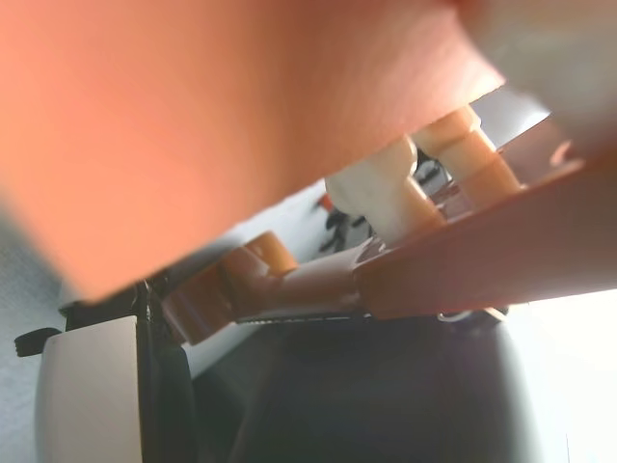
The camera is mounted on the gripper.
what depth is the surface at (231, 396) at
Reply in plain English. From where the picture was taken, the surface at (231, 396) is about 615 millimetres away.
